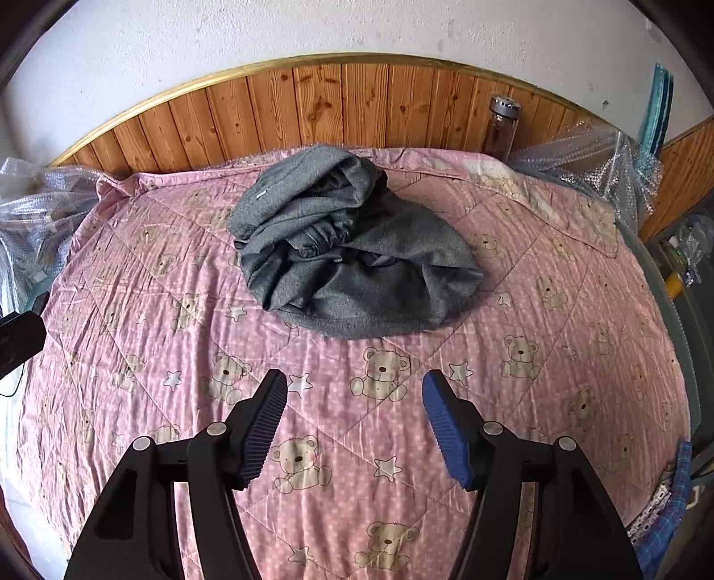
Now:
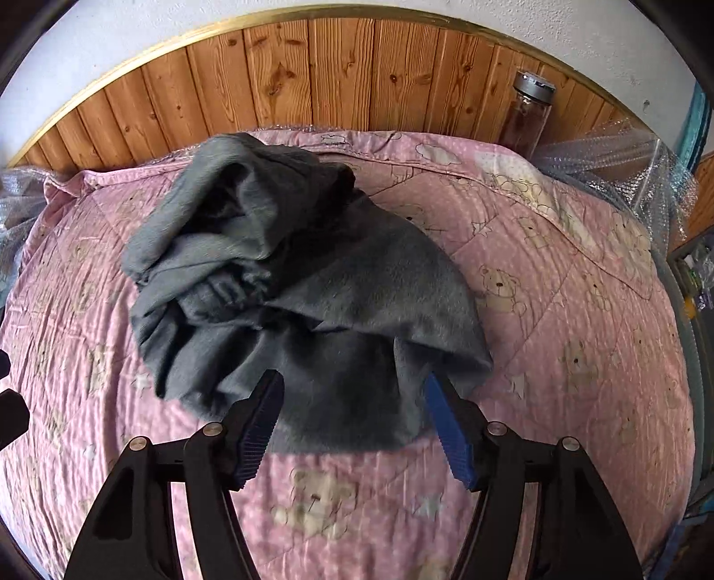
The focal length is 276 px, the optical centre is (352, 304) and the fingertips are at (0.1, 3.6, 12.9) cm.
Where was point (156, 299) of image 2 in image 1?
[272, 238]
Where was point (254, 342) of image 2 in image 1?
[336, 269]
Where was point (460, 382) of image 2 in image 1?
[464, 286]
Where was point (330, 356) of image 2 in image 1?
[385, 277]
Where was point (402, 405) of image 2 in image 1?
[431, 303]
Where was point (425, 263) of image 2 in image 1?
[435, 226]
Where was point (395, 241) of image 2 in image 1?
[415, 214]
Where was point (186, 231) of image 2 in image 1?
[298, 197]
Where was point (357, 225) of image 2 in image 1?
[390, 206]
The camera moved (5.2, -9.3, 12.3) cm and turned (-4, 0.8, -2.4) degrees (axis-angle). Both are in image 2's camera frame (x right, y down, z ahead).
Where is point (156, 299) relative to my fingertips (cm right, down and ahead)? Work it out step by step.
Match in image 1: (272, 238)
Lens distortion: too large to triangulate
Depth by eye: about 16.4 cm
Right of the camera: about -14.4 cm
Down from the camera: about -0.4 cm
Offset = (right, down, depth) - fingertips = (-14.4, -0.4, 16.4) - (0.1, 3.6, 12.9) = (-14.5, -4.0, 3.5) cm
Would the fingertips close on that exact spot? no
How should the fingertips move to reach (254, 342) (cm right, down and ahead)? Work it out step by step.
Match in image 1: (336, 269)
Lens distortion: small
With the camera's turn undone = (336, 269) rotated by (4, -0.8, 2.4) degrees = (334, 248)
Shift in y = 248 - 342 = -94 px
Pixels from centre = 248 - 304 = -56 px
Depth = (focal length * move down - pixels from centre * move ahead) / shift = (276 * (-9.3) - (-56) * 12.3) / (-94) = (-2566.8 - (-688.8)) / (-94) = -1878 / (-94) = 20.0 cm
Right of the camera: about -7.5 cm
Down from the camera: about 2.9 cm
Offset = (right, down, depth) - fingertips = (-7.5, 2.9, 20.0) - (0.1, 3.6, 12.9) = (-7.6, -0.7, 7.1) cm
Would the fingertips close on that exact spot? no
